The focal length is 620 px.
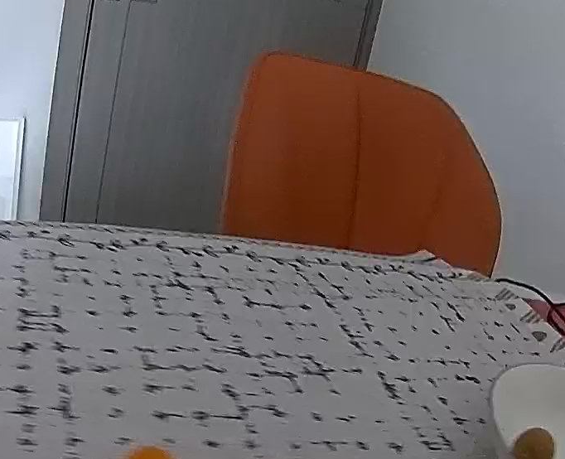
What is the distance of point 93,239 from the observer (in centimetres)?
47.2

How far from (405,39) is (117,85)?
818 mm

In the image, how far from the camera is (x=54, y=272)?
15.91 inches

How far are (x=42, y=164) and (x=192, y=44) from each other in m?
0.54

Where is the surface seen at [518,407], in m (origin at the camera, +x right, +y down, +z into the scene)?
(0.154, 0.104, 0.361)

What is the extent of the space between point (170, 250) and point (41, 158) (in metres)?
1.28

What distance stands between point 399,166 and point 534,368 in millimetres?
554

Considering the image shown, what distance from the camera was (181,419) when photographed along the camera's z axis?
11.55 inches

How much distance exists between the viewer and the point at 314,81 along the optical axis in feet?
2.73

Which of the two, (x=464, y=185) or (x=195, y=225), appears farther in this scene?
(x=195, y=225)

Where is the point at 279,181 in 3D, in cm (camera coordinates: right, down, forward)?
(-0.3, -5.9, 75.8)

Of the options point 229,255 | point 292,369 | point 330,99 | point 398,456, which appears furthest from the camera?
point 330,99

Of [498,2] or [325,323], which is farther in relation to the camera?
[498,2]

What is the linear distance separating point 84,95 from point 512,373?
1.47m

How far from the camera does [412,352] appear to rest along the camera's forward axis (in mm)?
436

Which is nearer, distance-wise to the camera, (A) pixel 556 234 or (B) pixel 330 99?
(B) pixel 330 99

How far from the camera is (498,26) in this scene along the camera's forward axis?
1.35 m

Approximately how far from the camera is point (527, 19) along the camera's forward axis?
4.135 feet

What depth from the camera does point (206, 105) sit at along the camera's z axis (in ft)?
5.71

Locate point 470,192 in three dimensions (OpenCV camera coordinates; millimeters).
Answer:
(292, -64, 925)

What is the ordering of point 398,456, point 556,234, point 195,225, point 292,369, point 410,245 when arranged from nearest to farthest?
point 398,456
point 292,369
point 410,245
point 556,234
point 195,225

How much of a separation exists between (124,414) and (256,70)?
57.4cm

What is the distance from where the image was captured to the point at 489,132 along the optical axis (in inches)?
54.12
